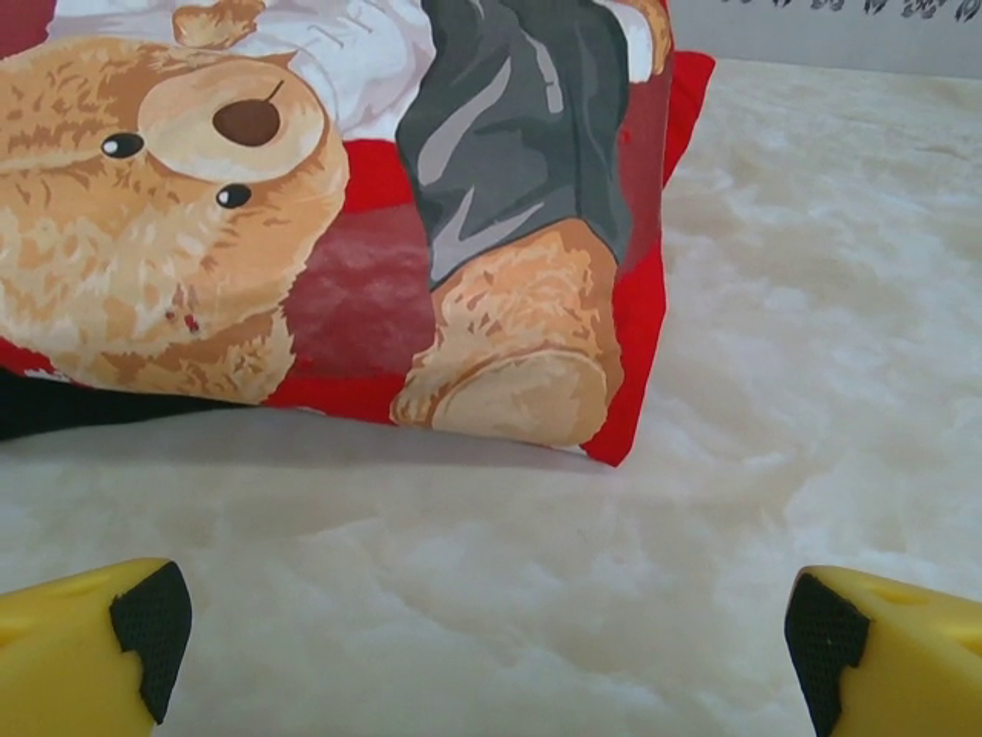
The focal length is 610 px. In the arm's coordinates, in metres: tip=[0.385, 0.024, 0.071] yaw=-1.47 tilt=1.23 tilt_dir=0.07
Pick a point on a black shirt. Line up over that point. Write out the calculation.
Black shirt: at (62, 407)
Spot straight below the gripper: (461, 706)
Offset right in the image ≈ -0.121 m
Offset up in the image ≈ 0.074 m
Image right, in the arm's axes = (cos(yaw), sin(yaw)) = (cos(-1.47), sin(-1.47)) = (0.101, -0.995)
Image up, in the arm's axes = (-sin(yaw), cos(yaw)) = (0.995, 0.101)
Move = offset right · image right + offset up · image up = -0.121 · (0.101, -0.995) + 0.074 · (0.995, 0.101) = (0.061, 0.128) m
Target = tip + move = (0.385, 0.024) + (0.061, 0.128) = (0.446, 0.152) m
Distance to move = √(0.061² + 0.128²) = 0.142 m
Lined up before the move (within 0.02 m)? 0.142 ≥ 0.02, so no
